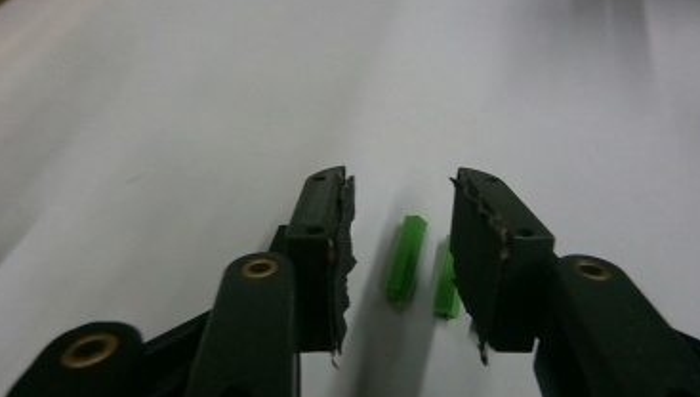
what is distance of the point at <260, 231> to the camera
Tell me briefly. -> The point at <260, 231> has a depth from the camera of 119 mm.
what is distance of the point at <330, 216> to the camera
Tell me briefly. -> The point at <330, 216> has a depth from the camera of 81 mm.
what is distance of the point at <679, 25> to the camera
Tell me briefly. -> The point at <679, 25> has a depth from the camera of 206 mm.
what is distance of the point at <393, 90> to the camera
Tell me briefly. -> The point at <393, 90> has a depth from the camera of 156 mm.
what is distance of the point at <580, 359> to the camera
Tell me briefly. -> The point at <580, 359> has a depth from the camera of 56 mm.
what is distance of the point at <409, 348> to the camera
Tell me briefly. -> The point at <409, 348> has a depth from the camera of 107 mm.
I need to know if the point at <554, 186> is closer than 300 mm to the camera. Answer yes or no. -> yes
